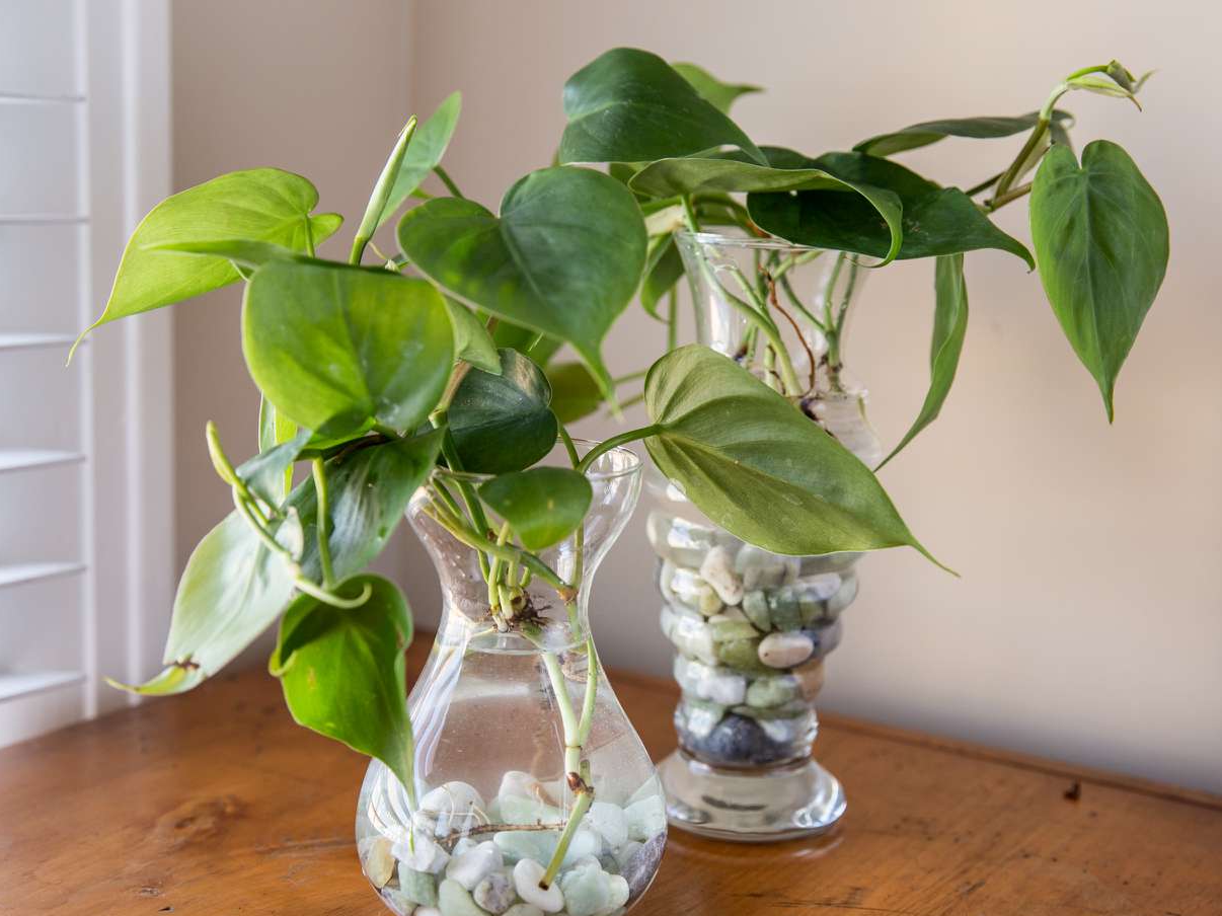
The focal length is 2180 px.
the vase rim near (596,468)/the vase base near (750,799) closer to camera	The vase rim
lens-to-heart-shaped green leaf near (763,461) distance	73.0 centimeters
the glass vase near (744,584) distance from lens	85.2 centimeters
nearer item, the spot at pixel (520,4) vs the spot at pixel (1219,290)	The spot at pixel (1219,290)
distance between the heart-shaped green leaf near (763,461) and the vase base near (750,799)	19.8 centimeters
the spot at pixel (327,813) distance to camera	87.6 centimeters
